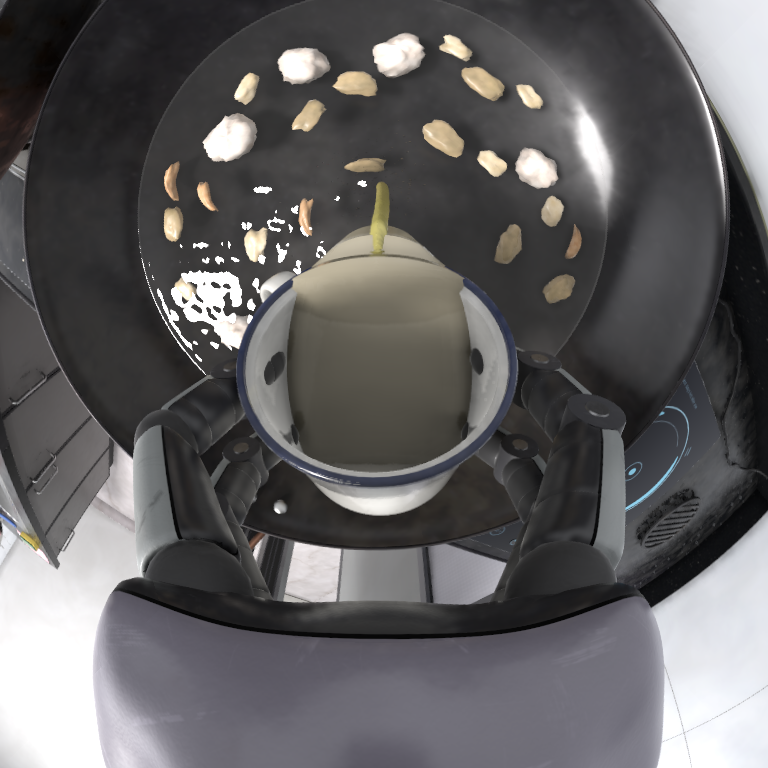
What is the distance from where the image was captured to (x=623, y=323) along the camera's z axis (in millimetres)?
176

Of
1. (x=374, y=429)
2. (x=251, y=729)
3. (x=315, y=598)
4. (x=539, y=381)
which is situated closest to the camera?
(x=251, y=729)

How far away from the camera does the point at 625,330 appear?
17.6cm

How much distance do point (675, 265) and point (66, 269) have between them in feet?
1.25

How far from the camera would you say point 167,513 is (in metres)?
0.04

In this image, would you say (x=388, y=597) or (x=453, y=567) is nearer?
(x=453, y=567)

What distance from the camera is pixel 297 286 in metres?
0.12

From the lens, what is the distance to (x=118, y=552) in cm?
161.6

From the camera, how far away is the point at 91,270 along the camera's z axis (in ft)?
0.48

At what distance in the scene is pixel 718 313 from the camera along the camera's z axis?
0.889 ft

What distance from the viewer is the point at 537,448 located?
0.12 meters

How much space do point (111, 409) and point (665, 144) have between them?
38.5cm

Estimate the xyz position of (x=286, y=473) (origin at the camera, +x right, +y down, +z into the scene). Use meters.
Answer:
(-0.073, 0.067, 0.233)

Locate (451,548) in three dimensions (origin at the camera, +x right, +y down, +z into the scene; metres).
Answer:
(0.233, 0.569, 1.028)

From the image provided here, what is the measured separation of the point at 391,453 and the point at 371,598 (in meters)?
1.35

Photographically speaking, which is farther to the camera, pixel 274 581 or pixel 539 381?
pixel 274 581

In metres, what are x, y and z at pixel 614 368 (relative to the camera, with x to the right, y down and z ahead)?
(0.155, -0.010, 0.184)

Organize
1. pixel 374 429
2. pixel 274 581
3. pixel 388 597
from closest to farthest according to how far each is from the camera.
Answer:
pixel 374 429 → pixel 274 581 → pixel 388 597

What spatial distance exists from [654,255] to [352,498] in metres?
0.22

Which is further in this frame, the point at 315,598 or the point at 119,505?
the point at 315,598

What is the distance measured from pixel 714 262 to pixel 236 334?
0.998 ft

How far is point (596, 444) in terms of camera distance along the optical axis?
0.198 ft

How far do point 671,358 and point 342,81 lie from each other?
0.25m
